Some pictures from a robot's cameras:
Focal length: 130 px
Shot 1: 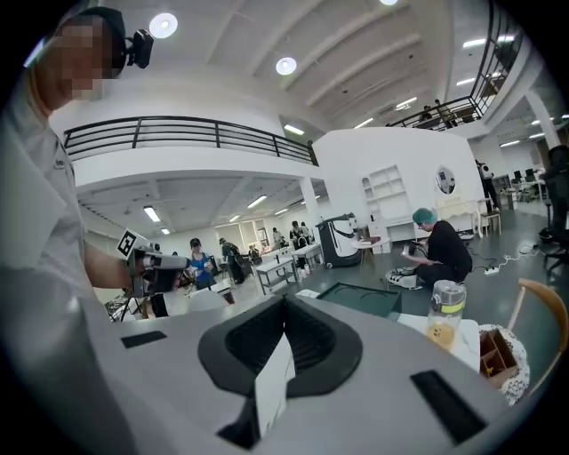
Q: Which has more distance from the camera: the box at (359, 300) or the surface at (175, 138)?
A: The surface at (175, 138)
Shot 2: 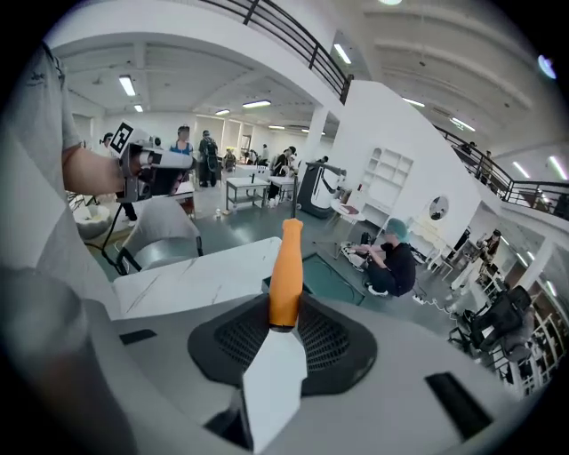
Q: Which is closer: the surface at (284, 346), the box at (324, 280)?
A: The surface at (284, 346)
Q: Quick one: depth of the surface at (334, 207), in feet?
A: About 5.1 feet
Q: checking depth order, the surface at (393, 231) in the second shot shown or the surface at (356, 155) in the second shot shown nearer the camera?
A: The surface at (393, 231) in the second shot shown
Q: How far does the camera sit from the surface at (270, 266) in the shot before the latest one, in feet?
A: About 8.1 feet
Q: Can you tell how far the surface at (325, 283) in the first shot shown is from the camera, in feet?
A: About 7.2 feet
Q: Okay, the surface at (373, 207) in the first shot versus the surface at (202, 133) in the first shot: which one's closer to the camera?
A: The surface at (202, 133) in the first shot
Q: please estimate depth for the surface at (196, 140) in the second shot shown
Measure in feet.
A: About 15.7 feet
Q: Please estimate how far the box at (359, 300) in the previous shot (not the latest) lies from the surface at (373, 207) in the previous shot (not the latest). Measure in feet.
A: About 10.9 feet
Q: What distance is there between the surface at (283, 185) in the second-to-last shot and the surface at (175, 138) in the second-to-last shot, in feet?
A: About 10.4 feet
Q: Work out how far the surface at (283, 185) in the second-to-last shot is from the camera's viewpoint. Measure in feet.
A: About 14.0 feet
